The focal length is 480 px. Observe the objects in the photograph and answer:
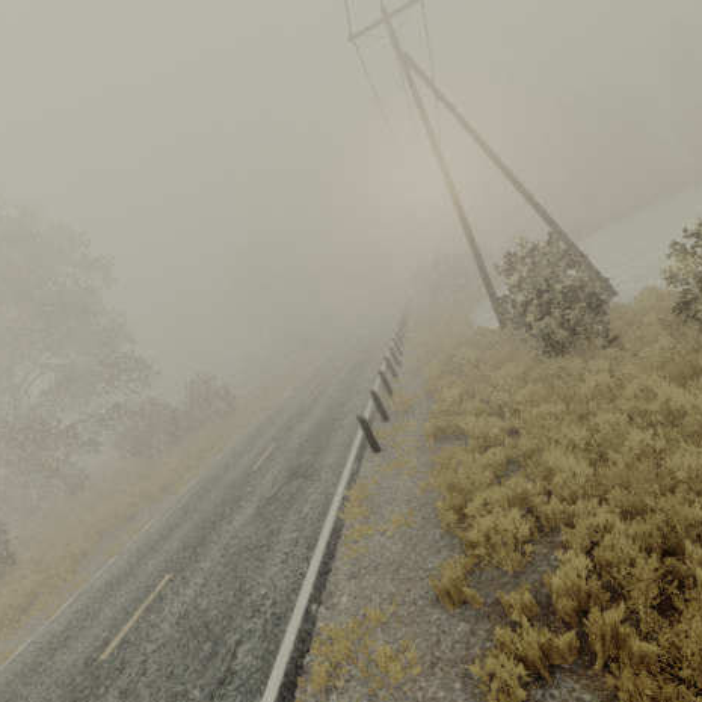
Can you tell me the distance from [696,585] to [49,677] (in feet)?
31.0

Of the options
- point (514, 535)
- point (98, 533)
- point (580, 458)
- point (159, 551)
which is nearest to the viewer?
point (514, 535)

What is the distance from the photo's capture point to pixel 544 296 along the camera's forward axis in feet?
39.6

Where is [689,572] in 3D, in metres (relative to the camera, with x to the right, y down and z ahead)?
(3.21, 2.12, 4.74)

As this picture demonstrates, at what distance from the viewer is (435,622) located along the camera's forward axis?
5.55m

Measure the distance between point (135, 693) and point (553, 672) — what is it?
5.34m

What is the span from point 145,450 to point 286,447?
64.2ft

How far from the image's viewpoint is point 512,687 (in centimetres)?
403

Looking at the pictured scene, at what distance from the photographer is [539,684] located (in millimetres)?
4290

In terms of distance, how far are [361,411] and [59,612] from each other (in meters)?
9.71

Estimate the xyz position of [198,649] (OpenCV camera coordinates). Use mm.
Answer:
(-2153, 4207, 6704)

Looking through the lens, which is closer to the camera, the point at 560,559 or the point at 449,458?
the point at 560,559

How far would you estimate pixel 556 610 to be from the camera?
4873 millimetres

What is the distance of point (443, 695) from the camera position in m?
4.60

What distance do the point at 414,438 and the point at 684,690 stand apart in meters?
8.13

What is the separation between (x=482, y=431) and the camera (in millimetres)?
9534

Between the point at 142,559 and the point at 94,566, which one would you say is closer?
the point at 142,559

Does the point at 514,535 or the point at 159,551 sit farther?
the point at 159,551

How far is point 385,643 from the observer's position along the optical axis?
5349 millimetres

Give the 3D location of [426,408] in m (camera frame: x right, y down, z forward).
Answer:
(2.11, 1.64, 13.79)

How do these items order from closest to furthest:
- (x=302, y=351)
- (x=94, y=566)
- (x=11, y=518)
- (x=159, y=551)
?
(x=159, y=551), (x=94, y=566), (x=11, y=518), (x=302, y=351)

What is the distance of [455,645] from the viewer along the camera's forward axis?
5112 mm
